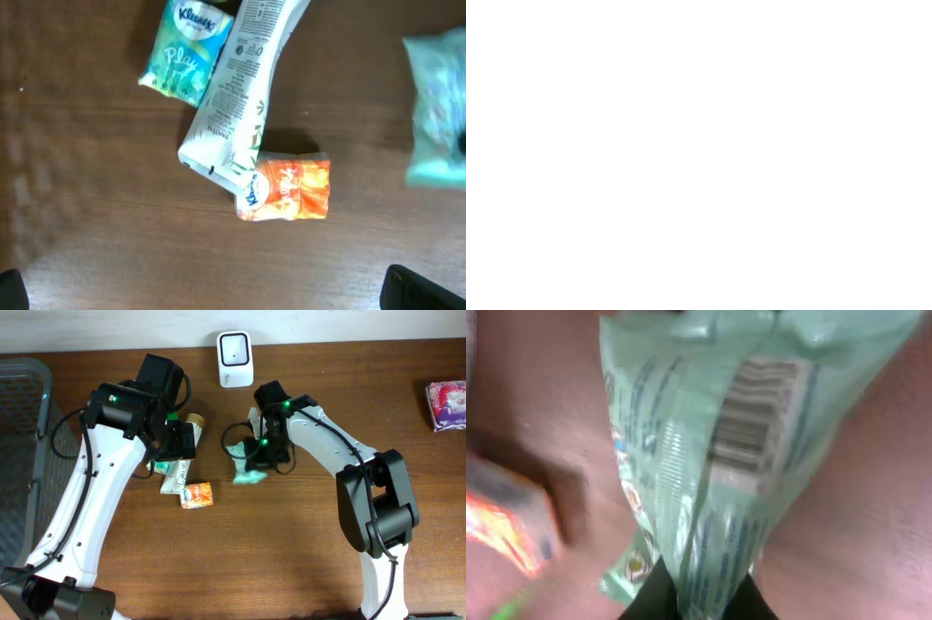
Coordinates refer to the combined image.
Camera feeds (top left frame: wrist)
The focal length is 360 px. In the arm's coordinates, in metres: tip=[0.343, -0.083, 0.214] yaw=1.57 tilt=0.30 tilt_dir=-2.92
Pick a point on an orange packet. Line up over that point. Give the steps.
Orange packet: at (287, 189)
Going straight down, the gripper lands at: (222, 166)
Offset right in the image ≈ 0.052 m
Offset up in the image ≈ -0.020 m
Image right, in the arm's axes = (cos(yaw), sin(yaw)) = (cos(1.57), sin(1.57)) = (0.001, 1.000)
Image up, in the arm's axes = (-sin(yaw), cos(yaw)) = (-1.000, 0.001)
Move = offset right × image right + offset up × image up = 0.052 × (0.001, 1.000) + (-0.020) × (-1.000, 0.001) = (0.020, 0.052) m
Goal = tip + move = (0.343, -0.083) + (0.020, 0.052) = (0.363, -0.031) m
Length of the move = √(0.020² + 0.052²) = 0.056 m
Already lined up (within 0.02 m)? 0.056 ≥ 0.02, so no
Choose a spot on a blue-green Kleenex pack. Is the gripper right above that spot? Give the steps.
Blue-green Kleenex pack: at (187, 46)
Going straight down, the gripper lands at: (222, 166)
Offset right in the image ≈ -0.028 m
Offset up in the image ≈ 0.090 m
Image right, in the arm's axes = (cos(yaw), sin(yaw)) = (cos(1.57), sin(1.57)) = (0.001, 1.000)
Image up, in the arm's axes = (-sin(yaw), cos(yaw)) = (-1.000, 0.001)
Move = offset right × image right + offset up × image up = -0.028 × (0.001, 1.000) + 0.090 × (-1.000, 0.001) = (-0.090, -0.028) m
Goal = tip + move = (0.343, -0.083) + (-0.090, -0.028) = (0.253, -0.111) m
Length of the move = √((-0.090)² + (-0.028)²) = 0.094 m
Lined up (within 0.02 m)? 0.094 ≥ 0.02, so no
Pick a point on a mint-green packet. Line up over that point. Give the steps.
Mint-green packet: at (457, 104)
Going straight down, the gripper lands at: (222, 166)
Offset right in the image ≈ 0.166 m
Offset up in the image ≈ 0.049 m
Image right, in the arm's axes = (cos(yaw), sin(yaw)) = (cos(1.57), sin(1.57)) = (0.001, 1.000)
Image up, in the arm's axes = (-sin(yaw), cos(yaw)) = (-1.000, 0.001)
Move = offset right × image right + offset up × image up = 0.166 × (0.001, 1.000) + 0.049 × (-1.000, 0.001) = (-0.049, 0.166) m
Goal = tip + move = (0.343, -0.083) + (-0.049, 0.166) = (0.294, 0.083) m
Length of the move = √((-0.049)² + 0.166²) = 0.173 m
Already lined up (within 0.02 m)? 0.173 ≥ 0.02, so no
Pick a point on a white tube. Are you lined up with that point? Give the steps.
White tube: at (246, 82)
Going straight down, the gripper lands at: (222, 166)
Offset right in the image ≈ 0.016 m
Offset up in the image ≈ 0.063 m
Image right, in the arm's axes = (cos(yaw), sin(yaw)) = (cos(1.57), sin(1.57)) = (0.001, 1.000)
Image up, in the arm's axes = (-sin(yaw), cos(yaw)) = (-1.000, 0.001)
Move = offset right × image right + offset up × image up = 0.016 × (0.001, 1.000) + 0.063 × (-1.000, 0.001) = (-0.063, 0.016) m
Goal = tip + move = (0.343, -0.083) + (-0.063, 0.016) = (0.280, -0.067) m
Length of the move = √((-0.063)² + 0.016²) = 0.065 m
Lined up (within 0.02 m)? 0.065 ≥ 0.02, so no
